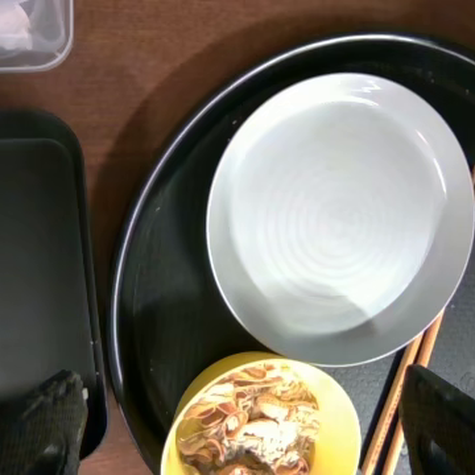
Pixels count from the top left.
Is a 30 cm forward movement of the gripper going to overshoot the small yellow bowl seen at [338, 443] with the fingertips? Write 1 for yes and 0 for no.
1
If a person nudged the small yellow bowl seen at [338, 443] into line with the gripper, toward which side of the image would they nudge it?
left
